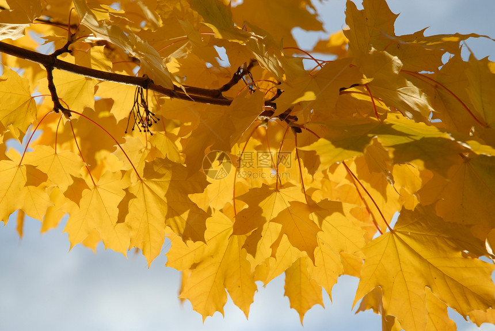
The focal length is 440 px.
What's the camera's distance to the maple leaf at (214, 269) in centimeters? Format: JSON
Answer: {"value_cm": 55.6}
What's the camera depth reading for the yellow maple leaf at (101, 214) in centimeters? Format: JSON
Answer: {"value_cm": 55.5}
